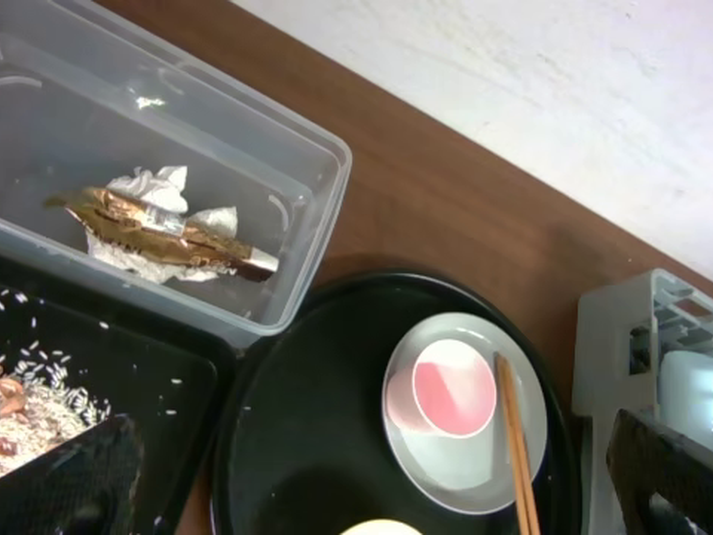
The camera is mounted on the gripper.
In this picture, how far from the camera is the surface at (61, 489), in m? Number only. 0.074
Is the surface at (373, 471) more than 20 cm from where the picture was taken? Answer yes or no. Yes.
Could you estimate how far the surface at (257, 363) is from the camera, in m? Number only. 0.414
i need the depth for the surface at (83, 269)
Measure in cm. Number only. 33.8
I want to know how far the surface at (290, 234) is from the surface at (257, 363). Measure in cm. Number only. 12.9
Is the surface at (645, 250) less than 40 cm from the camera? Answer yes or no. No.
